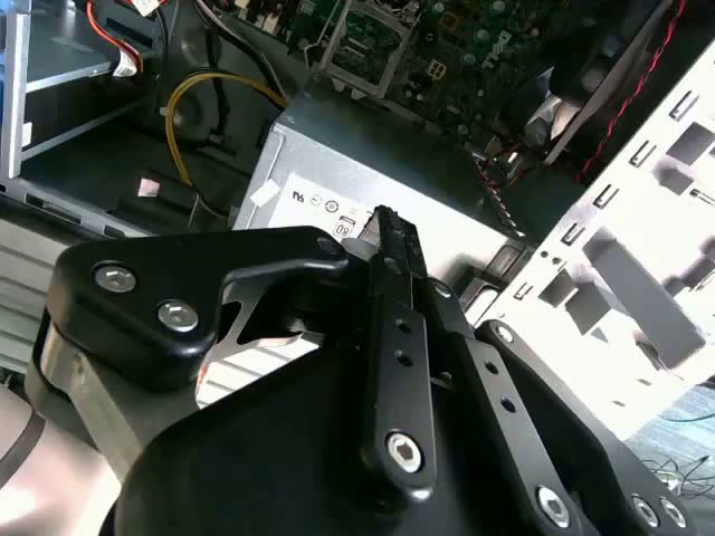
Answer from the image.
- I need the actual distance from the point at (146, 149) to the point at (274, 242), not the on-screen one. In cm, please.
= 27.6
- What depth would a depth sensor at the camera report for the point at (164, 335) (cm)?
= 7.0
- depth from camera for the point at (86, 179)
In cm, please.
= 25.4
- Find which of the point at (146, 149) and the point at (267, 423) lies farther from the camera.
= point at (146, 149)
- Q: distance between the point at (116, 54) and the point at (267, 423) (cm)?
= 28.3
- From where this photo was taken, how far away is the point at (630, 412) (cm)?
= 51.8
